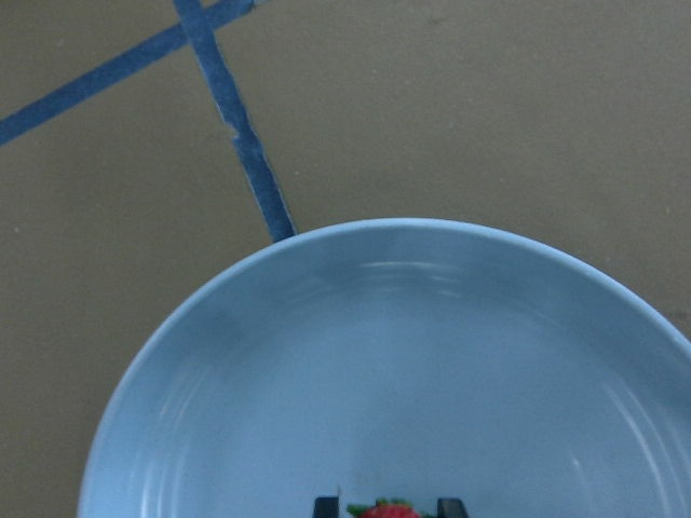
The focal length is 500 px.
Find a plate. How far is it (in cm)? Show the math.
Location: (379, 357)
Edges: (383, 220), (383, 498)
Size in pixels = 498 − 220 = 278 px
True size ≈ 9.0 cm
Depth = focal length × true size / size in pixels = 500 × 9.0 / 278 = 16.2 cm
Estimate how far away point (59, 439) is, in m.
0.186
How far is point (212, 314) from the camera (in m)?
0.156
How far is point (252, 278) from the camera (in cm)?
15.3
